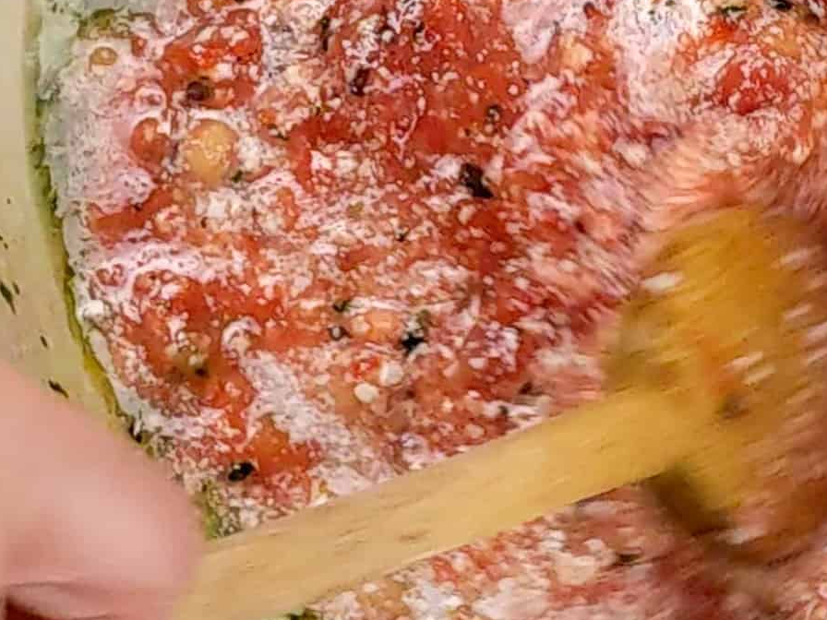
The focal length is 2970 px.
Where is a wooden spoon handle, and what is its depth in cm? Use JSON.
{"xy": [425, 513], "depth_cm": 39.9}
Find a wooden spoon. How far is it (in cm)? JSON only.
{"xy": [668, 418], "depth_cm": 44.1}
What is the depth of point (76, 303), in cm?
48.0
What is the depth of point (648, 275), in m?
0.471
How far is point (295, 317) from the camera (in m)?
0.476
